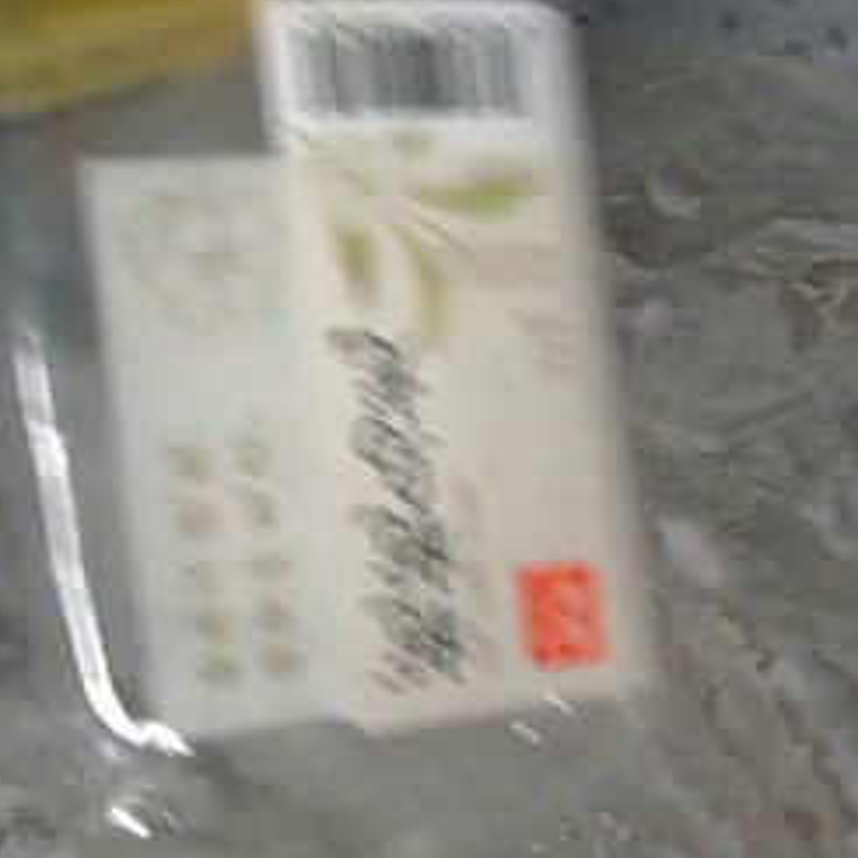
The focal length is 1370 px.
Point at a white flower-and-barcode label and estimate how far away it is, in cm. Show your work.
Location: (383, 520)
Opposite edges: (114, 390), (608, 330)
Size in pixels = √((608 − 114)² + (390 − 330)²) = 498 px
Real size ≈ 5.5 cm
Depth = focal length × real size ÷ size in pixels = 1370 × 5.5 ÷ 498 = 15.1 cm
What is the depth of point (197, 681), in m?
0.15
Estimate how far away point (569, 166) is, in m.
0.16
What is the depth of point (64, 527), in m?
0.15
